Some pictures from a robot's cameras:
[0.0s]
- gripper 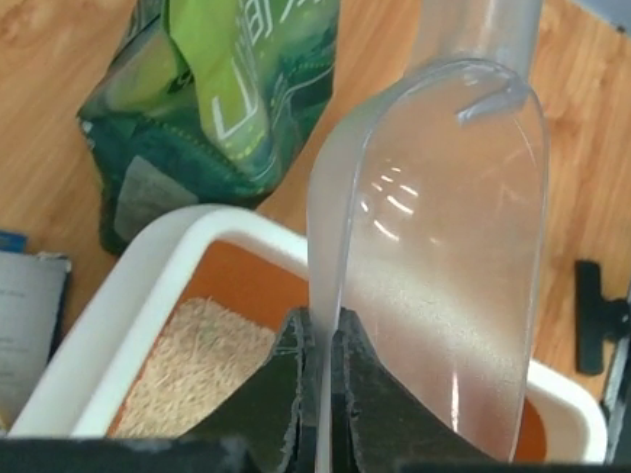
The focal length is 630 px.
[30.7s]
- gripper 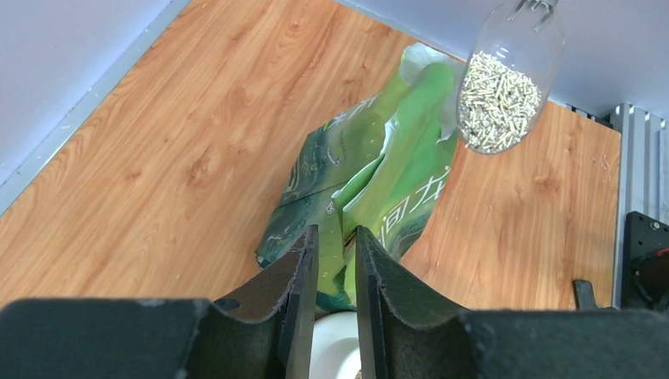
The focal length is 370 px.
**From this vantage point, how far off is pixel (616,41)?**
544mm.

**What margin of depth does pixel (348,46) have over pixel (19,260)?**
About 187mm further away.

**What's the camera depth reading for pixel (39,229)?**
It's roughly 391mm from the lens.

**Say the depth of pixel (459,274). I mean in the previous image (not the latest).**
158mm or so.

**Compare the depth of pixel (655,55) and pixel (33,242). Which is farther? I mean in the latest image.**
Pixel (655,55), by depth.

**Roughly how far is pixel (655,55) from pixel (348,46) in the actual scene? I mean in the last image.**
roughly 466mm

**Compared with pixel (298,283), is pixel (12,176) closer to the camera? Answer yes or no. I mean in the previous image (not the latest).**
no

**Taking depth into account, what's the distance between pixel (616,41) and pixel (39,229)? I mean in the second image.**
Approximately 808mm.

